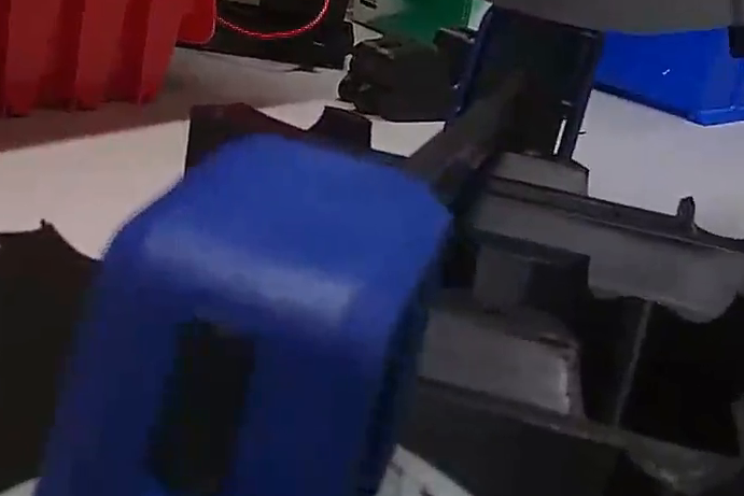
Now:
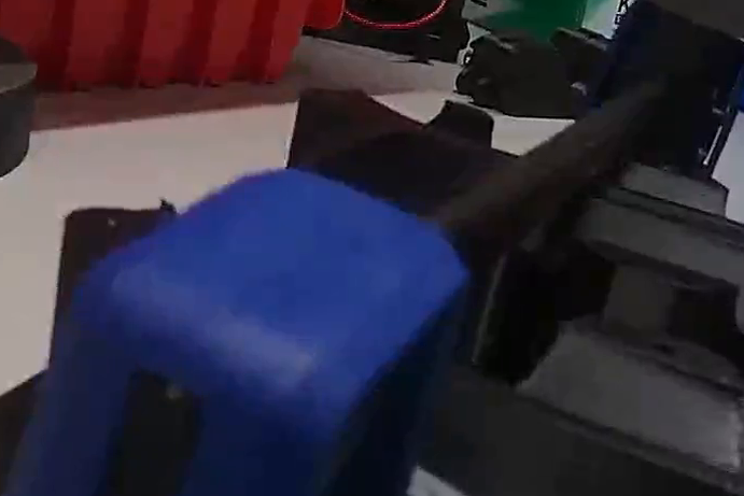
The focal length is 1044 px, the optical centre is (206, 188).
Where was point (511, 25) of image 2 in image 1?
[399, 25]
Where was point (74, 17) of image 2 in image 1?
out of view
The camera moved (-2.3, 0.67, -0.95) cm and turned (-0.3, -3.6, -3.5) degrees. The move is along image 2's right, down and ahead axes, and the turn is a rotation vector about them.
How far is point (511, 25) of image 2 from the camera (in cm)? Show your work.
In image 1: (399, 25)
Lens distortion: small
With the camera's turn undone = (399, 25) rotated by (0.3, 3.6, 3.5) degrees = (478, 31)
Shift in x = 478 - 511 = -33 px
Pixels from centre = 478 - 206 = 272 px
Depth = (focal length × move right - pixels from centre × move ahead) / shift = (1044 × (-2.3) - 272 × (-0.95)) / (-33) = (-2401.2 - (-258.4)) / (-33) = -2142.8 / (-33) = 64.9 cm
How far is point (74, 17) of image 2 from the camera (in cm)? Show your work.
In image 1: out of view, so can't triangulate
Depth ≈ 37.3 cm
